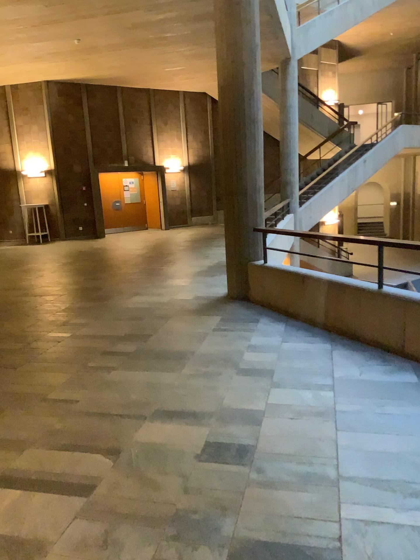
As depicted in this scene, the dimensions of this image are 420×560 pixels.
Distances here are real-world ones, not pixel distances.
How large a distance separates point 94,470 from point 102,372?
1.40m

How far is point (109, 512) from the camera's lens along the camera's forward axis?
7.24ft

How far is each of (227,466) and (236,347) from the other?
1828 mm

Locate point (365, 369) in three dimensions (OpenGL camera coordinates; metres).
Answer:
(1.24, -0.76, -3.68)

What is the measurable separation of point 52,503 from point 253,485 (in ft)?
3.28

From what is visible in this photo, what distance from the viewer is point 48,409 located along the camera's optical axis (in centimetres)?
331

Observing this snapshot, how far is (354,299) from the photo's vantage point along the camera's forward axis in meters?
4.37

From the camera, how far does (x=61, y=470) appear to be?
2559 millimetres

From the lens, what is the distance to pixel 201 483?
239cm

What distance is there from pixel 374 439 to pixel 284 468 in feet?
1.97

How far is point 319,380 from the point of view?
3.52 m

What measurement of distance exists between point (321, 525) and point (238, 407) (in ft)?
3.90

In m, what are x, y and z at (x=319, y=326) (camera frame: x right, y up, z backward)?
(1.14, -0.54, -4.80)

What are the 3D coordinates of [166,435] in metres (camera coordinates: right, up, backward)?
(-0.26, -0.99, -2.86)

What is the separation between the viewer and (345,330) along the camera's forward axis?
176 inches

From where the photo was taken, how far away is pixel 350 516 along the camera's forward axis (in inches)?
82.0

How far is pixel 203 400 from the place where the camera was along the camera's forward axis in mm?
3299
